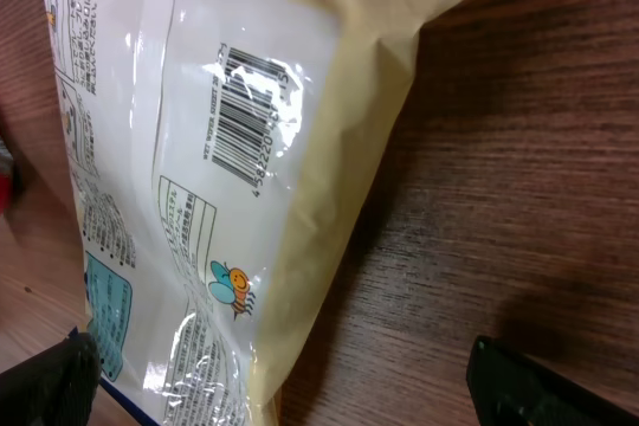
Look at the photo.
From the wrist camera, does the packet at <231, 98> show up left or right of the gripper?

left

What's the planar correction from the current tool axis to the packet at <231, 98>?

11 millimeters to the left; 59 millimeters up

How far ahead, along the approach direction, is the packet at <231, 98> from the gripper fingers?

about 10 millimeters

